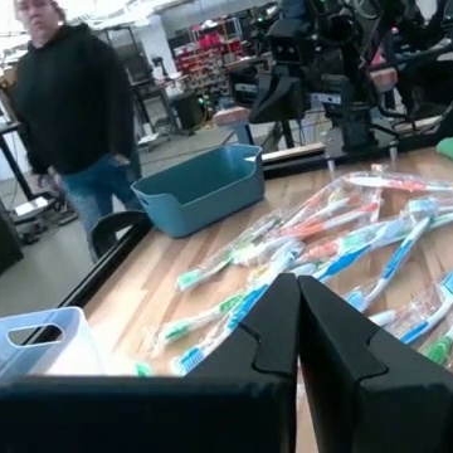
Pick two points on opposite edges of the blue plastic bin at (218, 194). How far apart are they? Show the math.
Physical span ~ 19.6 cm
Edges: (147, 214), (262, 166)
Span in the image = sqrt((262 - 147)**2 + (214 - 166)**2) = 125 px
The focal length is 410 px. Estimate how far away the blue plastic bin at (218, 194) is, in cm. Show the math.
Depth = focal length * physical span / span in the image = 410 * 19.6 / 125 = 64.3 cm
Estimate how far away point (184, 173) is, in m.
0.73
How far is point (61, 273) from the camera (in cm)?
285.5
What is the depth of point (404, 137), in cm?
70.3
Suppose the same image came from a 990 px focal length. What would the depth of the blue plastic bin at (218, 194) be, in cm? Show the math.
Depth = focal length * physical span / span in the image = 990 * 19.6 / 125 = 155.2 cm
